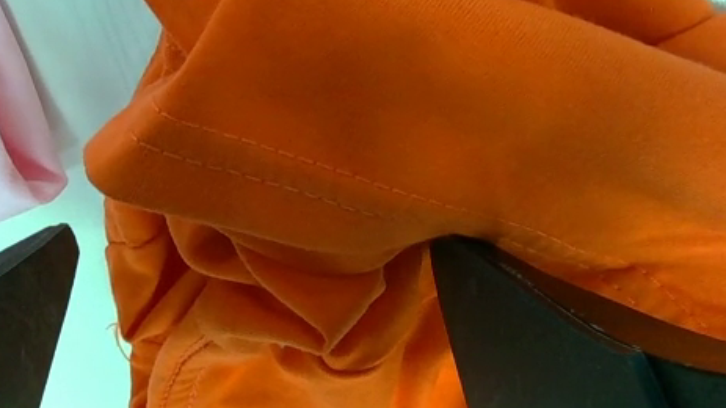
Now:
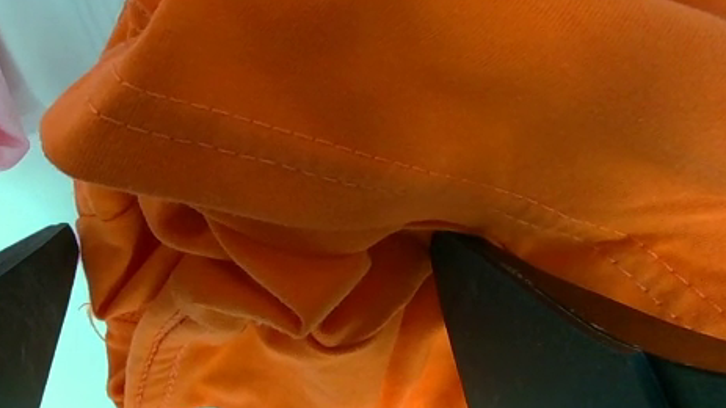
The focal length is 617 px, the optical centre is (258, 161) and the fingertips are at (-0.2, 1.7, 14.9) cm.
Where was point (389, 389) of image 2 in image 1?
out of view
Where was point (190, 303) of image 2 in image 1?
[216, 330]
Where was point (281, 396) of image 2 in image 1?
out of view
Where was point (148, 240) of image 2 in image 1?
[175, 267]
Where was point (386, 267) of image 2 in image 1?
[397, 293]
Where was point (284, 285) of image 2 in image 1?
[307, 306]
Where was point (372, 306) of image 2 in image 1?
[379, 333]
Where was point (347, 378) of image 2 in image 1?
[354, 403]
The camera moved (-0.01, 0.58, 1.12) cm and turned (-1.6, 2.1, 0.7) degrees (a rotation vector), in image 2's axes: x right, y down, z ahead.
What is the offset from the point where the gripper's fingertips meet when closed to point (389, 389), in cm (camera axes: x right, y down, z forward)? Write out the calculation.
Same point in image 1: out of view, so can't triangulate
Depth by eye: about 14.3 cm
Right of the camera = (x - centre x) * depth / focal length = (389 - 258) * 14.3 / 617 = 3.0 cm
Down from the camera = (y - centre y) * depth / focal length = (389 - 161) * 14.3 / 617 = 5.3 cm
Offset = (right, down, depth) - fingertips = (3.0, 5.3, 14.3) - (-0.2, 1.7, 14.9) = (3.2, 3.6, -0.6) cm
Would closing now pinch that exact spot? maybe
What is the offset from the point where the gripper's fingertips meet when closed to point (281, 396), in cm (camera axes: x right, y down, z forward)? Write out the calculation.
Same point in image 1: out of view, so can't triangulate
Depth by eye: about 15.2 cm
Right of the camera = (x - centre x) * depth / focal length = (281 - 258) * 15.2 / 617 = 0.6 cm
Down from the camera = (y - centre y) * depth / focal length = (396 - 161) * 15.2 / 617 = 5.8 cm
Offset = (right, down, depth) - fingertips = (0.6, 5.8, 15.2) - (-0.2, 1.7, 14.9) = (0.8, 4.1, 0.3) cm
Would closing now pinch that exact spot? no
